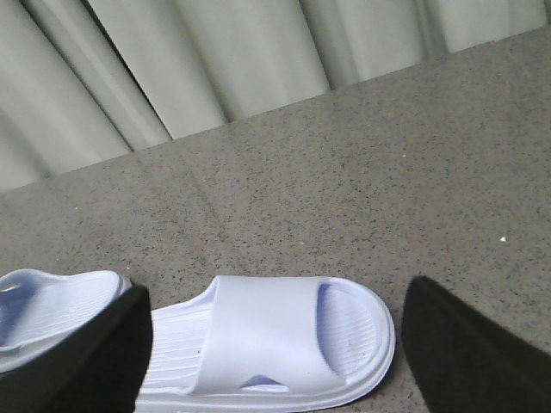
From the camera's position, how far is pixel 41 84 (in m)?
0.64

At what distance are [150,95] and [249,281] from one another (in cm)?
42.0

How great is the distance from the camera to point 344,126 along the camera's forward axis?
54.3 cm

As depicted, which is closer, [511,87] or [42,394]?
[42,394]

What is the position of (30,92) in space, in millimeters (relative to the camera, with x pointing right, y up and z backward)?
(-381, 162, -654)

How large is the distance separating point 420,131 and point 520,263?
208mm

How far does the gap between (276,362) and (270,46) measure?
17.60 inches

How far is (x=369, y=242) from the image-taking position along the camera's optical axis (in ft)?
1.25

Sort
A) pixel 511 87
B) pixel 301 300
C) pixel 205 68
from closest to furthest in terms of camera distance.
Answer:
pixel 301 300 → pixel 511 87 → pixel 205 68

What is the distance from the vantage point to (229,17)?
0.58 metres

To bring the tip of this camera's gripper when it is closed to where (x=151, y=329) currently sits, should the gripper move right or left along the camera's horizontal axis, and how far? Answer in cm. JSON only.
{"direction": "left", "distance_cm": 3.4}

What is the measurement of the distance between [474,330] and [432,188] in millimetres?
342

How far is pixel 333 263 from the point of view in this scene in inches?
14.89

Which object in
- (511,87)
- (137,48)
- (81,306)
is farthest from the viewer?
(137,48)

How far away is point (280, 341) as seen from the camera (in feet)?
0.93

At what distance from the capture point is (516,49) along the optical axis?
1.768 feet

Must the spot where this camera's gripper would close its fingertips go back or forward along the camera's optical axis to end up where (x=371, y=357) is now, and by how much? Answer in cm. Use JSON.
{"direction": "forward", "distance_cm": 15.9}

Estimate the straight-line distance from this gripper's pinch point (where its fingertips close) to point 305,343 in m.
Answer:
0.17

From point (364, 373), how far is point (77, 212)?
19.83 inches

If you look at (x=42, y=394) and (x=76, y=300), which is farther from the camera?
(x=76, y=300)

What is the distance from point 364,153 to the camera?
48.5cm

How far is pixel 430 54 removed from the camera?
1.977 feet

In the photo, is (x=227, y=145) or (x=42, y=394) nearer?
(x=42, y=394)

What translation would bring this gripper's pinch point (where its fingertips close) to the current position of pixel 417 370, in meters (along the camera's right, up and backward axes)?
(0.035, -0.012, 0.010)

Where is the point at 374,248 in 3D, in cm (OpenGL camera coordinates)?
(8.5, -4.5, -37.6)

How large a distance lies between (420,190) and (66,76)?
0.54 metres

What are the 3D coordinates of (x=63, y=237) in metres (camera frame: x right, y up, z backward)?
(-0.296, -0.055, -0.583)
